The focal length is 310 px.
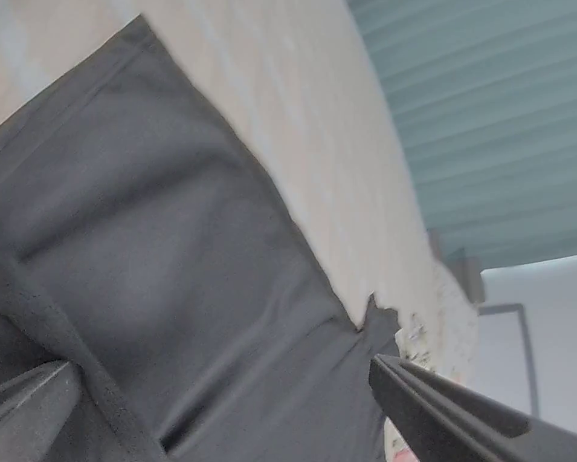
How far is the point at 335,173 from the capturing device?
0.417m

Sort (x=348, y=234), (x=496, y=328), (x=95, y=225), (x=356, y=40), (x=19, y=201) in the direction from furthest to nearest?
(x=496, y=328), (x=356, y=40), (x=348, y=234), (x=95, y=225), (x=19, y=201)

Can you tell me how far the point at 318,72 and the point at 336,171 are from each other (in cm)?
15.9

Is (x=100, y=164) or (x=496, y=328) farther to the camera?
(x=496, y=328)

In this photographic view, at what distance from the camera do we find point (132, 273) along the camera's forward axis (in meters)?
0.133

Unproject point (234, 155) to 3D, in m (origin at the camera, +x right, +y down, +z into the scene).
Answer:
(-0.036, -0.052, 0.207)

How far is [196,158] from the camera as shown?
0.580ft

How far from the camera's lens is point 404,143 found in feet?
5.387

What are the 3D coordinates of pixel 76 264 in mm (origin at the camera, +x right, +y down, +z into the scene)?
(-86, 15, 109)

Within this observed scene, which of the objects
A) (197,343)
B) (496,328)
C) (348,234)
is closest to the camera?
(197,343)

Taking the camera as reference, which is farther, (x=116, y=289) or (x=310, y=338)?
(x=310, y=338)

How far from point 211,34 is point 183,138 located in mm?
118

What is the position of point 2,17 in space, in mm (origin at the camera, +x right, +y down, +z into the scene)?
(-121, -95, 82)

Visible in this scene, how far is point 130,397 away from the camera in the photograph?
12.0 cm

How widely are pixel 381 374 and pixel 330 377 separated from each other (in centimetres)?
23.6

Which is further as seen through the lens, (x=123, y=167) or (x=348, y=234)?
(x=348, y=234)

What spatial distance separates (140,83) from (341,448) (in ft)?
1.325

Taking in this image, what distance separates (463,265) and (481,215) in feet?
1.111

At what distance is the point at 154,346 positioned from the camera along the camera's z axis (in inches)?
5.40

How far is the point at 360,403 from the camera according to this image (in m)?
0.388

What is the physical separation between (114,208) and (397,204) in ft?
2.688

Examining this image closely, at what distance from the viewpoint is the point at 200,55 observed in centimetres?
20.5

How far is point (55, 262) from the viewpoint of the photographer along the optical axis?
0.100 m
